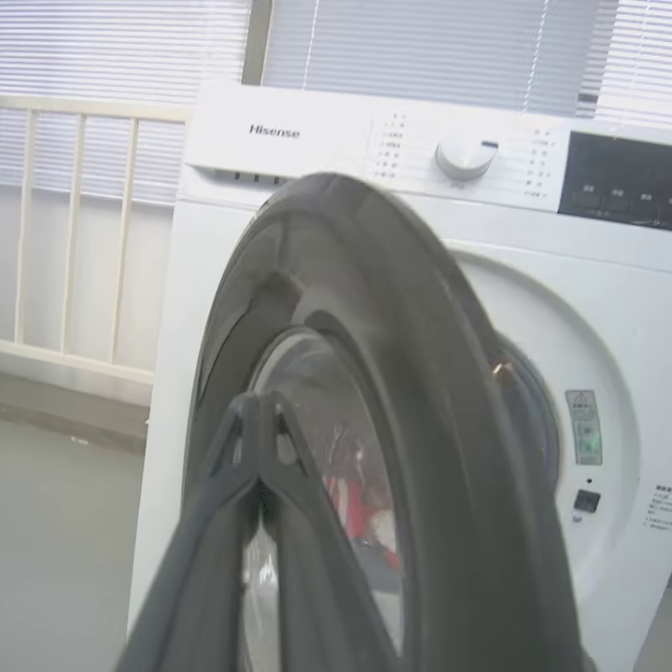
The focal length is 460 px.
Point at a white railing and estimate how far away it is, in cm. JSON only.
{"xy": [139, 113], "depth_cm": 109.8}
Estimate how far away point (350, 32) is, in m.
1.057
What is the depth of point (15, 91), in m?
1.174
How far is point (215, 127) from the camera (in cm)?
46.5
